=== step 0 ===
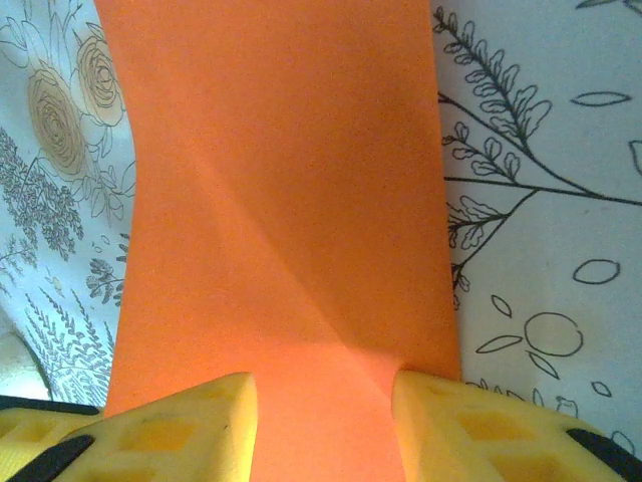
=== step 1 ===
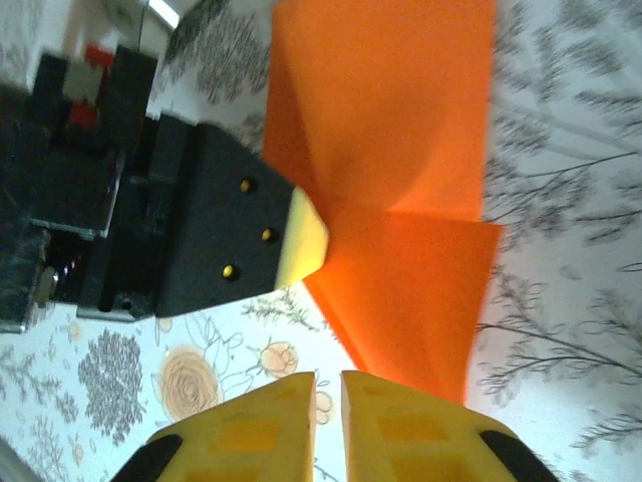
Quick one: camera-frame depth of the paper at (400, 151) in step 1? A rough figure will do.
About 6 inches.
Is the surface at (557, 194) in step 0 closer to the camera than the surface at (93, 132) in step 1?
Yes.
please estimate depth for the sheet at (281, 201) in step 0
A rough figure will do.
About 4 inches.
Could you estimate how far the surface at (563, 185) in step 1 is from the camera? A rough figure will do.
About 5 inches.
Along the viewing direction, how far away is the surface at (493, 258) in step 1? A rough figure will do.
About 5 inches.
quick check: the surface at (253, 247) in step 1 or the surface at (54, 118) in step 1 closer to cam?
The surface at (54, 118) in step 1.
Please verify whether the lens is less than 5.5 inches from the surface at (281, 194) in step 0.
Yes.
